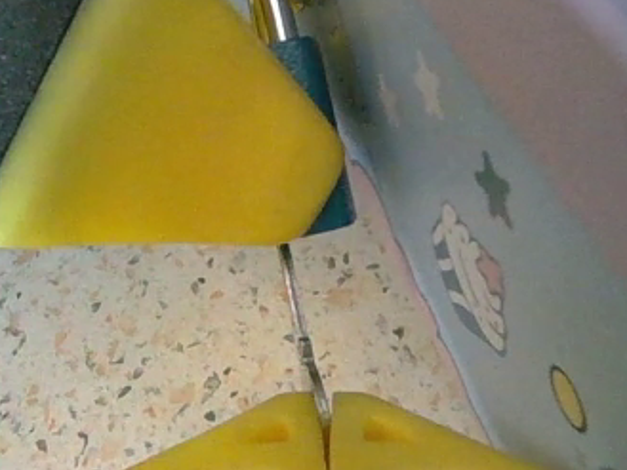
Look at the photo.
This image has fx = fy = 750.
Depth of the spot at pixel column 305, row 425 from the viewer?
[A] 149 mm [B] 84 mm
Answer: [B]
I'm trying to figure out how much farther back the spot at pixel column 119, row 467 is than the spot at pixel column 71, row 221. Any idea?
[A] 69 mm [B] 125 mm
Answer: [A]
how far away is the spot at pixel column 134, row 235 from the camera in this shot
[A] 78 mm [B] 275 mm [C] 147 mm [D] 42 mm
Answer: [A]
Depth order question: does the spot at pixel column 141, row 375 come after the spot at pixel column 39, row 162 going away from the camera?
[A] Yes [B] No
Answer: [A]
i need the depth for the spot at pixel column 418, row 442
[A] 79 mm [B] 149 mm [C] 278 mm [D] 42 mm
Answer: [A]
